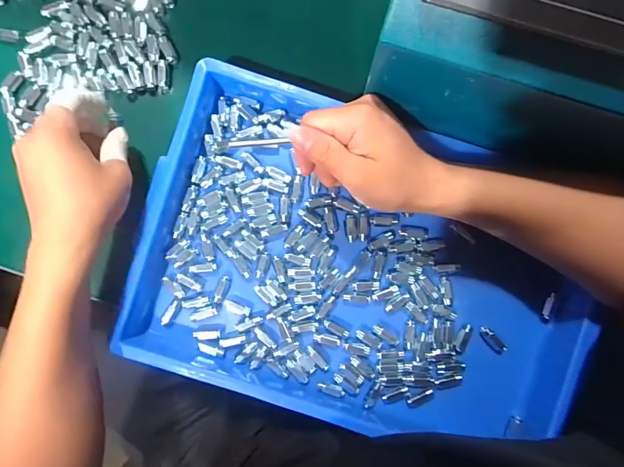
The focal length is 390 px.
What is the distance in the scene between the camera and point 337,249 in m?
0.402

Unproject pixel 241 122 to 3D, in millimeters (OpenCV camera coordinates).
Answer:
(-73, -116, 403)

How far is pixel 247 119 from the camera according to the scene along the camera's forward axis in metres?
0.395

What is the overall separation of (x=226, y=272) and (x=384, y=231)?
0.552 feet

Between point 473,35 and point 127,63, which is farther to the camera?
point 127,63

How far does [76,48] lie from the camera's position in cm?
40.2

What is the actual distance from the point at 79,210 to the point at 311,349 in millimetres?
244

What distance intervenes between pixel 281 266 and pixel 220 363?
4.48 inches

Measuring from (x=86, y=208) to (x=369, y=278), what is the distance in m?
0.262

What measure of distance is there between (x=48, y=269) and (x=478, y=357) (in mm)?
395

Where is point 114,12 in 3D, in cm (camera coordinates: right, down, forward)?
(-20.6, -23.1, 40.3)

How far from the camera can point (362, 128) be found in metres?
0.281

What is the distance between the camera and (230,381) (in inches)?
14.20

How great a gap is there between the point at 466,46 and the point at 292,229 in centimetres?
22.7

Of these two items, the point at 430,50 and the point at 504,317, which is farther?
the point at 504,317

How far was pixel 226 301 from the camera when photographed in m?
0.394

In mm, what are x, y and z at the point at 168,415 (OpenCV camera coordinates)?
(-193, 246, 520)

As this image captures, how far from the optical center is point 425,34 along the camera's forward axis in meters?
0.235

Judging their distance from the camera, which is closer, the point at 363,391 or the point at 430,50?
the point at 430,50

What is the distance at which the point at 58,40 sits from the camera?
0.403 meters

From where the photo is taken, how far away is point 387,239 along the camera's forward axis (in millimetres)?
390
